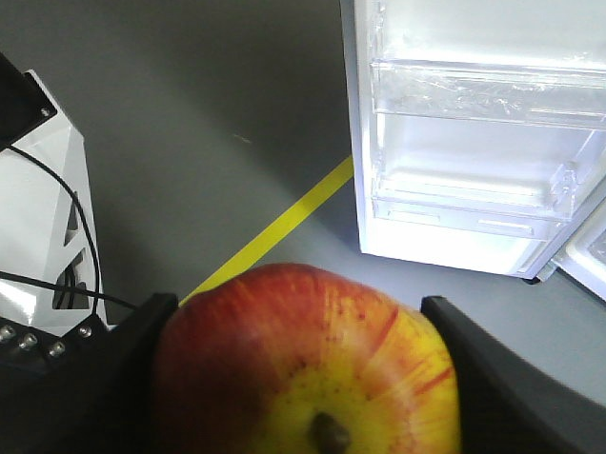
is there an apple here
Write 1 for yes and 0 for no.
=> 1
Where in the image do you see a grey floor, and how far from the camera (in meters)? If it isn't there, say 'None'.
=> x=190, y=112, 1.50 m
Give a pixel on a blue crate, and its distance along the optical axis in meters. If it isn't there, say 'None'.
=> None
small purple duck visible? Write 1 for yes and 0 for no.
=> 0
